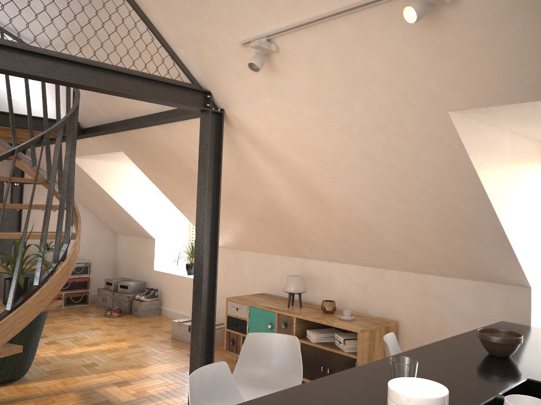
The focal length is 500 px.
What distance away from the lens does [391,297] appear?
465 centimetres

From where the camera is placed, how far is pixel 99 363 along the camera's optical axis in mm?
5069

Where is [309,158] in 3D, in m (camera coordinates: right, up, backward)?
(0.31, 0.34, -3.92)

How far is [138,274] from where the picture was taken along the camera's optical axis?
26.1 feet

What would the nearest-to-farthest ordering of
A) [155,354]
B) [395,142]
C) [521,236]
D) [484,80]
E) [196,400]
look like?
[196,400] → [484,80] → [395,142] → [521,236] → [155,354]

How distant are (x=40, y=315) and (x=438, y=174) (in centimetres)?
360

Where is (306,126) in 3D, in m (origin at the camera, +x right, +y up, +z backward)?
(0.26, 0.55, -3.63)

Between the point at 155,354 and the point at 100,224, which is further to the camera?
the point at 100,224

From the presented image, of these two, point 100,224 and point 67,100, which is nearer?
point 67,100

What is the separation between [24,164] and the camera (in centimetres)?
481

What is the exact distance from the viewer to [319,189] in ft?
13.8

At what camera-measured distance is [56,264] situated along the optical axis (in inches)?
144

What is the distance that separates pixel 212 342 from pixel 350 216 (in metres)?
1.53

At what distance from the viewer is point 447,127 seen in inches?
116

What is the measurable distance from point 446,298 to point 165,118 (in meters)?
2.85

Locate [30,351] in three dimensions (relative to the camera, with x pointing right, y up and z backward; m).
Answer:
(-2.13, -1.33, -4.53)

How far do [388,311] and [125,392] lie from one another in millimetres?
2414

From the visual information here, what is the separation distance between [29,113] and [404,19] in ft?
12.3

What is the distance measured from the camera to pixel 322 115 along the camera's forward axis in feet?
11.3

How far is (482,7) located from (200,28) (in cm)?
184

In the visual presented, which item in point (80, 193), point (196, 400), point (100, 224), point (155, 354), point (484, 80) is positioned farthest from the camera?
point (100, 224)

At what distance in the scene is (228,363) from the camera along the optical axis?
5.23 metres
